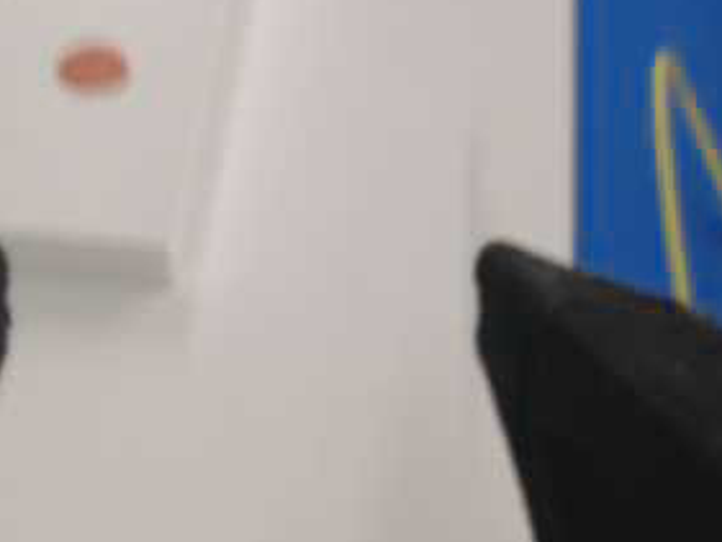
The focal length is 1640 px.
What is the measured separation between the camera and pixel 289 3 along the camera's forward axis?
38.6cm

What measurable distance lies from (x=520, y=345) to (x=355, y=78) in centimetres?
24.4

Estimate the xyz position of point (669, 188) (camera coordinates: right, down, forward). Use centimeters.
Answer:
(6.8, -1.8, 37.1)

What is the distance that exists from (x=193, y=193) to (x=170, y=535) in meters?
0.080

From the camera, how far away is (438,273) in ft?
1.127

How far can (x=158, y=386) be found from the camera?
32.1 centimetres

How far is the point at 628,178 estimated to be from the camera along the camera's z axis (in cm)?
37.5

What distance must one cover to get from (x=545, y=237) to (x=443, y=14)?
0.068 meters

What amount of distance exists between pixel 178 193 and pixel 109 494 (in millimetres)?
65

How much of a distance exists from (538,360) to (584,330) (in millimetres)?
11

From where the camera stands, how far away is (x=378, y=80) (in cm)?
37.4

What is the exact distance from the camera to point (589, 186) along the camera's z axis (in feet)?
1.223

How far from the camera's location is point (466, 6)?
39.0 centimetres

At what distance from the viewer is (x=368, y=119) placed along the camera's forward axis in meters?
0.366

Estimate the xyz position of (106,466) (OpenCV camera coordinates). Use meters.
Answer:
(-0.048, 0.037, 0.309)

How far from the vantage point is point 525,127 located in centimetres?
36.9

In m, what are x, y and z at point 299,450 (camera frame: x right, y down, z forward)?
(-0.012, 0.034, 0.314)
